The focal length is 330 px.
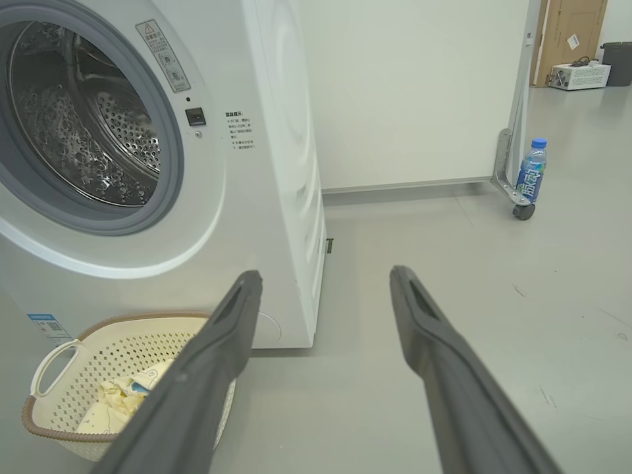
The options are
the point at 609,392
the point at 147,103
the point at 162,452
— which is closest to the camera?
the point at 162,452

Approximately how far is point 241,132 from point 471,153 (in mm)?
875

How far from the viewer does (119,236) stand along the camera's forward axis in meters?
0.55

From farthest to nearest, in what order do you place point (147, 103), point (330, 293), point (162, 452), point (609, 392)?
point (330, 293) → point (609, 392) → point (147, 103) → point (162, 452)

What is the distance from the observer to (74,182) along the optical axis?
0.58 m

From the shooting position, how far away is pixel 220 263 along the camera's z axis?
536 mm

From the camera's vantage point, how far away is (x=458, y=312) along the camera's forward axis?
2.301 feet

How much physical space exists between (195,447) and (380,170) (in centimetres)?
108.0

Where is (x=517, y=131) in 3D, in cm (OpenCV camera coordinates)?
(63.0, -33.2, 99.6)

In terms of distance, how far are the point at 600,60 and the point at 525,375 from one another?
9.583ft

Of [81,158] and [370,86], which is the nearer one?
[81,158]

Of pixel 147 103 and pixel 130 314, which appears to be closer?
pixel 147 103

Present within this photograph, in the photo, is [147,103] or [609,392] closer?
[147,103]

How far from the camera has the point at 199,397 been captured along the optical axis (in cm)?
6.9

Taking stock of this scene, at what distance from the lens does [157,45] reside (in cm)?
38.2

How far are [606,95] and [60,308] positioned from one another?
3013mm

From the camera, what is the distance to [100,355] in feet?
1.99

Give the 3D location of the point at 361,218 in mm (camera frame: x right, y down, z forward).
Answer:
(152, -61, 1091)

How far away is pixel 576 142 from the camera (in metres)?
1.42

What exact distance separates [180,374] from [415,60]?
1032 mm

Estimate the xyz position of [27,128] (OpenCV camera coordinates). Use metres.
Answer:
(-0.478, -0.181, 0.538)

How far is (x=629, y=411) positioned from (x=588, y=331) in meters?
0.16

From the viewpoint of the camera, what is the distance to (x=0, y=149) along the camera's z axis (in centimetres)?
49.2
